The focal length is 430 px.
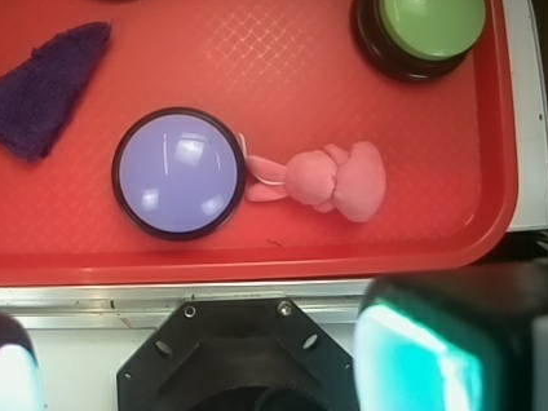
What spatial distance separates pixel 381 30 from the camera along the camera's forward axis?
11.42 inches

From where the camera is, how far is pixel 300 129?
0.982ft

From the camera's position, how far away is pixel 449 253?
0.309 m

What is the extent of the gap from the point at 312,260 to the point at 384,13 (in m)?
0.169

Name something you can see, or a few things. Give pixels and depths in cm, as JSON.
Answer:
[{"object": "red tray", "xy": [250, 42], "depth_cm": 29.3}, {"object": "purple button", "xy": [177, 172], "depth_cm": 25.3}, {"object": "dark navy-purple fuzzy rag", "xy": [32, 93], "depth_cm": 25.4}]

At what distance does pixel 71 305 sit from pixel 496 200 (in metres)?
0.301

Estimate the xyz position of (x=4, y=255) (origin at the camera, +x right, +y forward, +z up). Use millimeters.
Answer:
(-177, 259, -34)

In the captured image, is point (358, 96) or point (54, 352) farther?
point (358, 96)

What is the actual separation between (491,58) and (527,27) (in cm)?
5.3

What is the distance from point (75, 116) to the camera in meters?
0.269

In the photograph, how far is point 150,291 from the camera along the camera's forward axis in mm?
276

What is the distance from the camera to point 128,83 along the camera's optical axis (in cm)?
27.6

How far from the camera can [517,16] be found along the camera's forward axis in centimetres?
33.4

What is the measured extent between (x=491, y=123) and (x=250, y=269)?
0.201m

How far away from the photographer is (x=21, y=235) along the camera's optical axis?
0.261 m

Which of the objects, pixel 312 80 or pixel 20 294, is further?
pixel 312 80

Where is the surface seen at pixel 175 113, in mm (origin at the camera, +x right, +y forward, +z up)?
(-62, 264, 59)
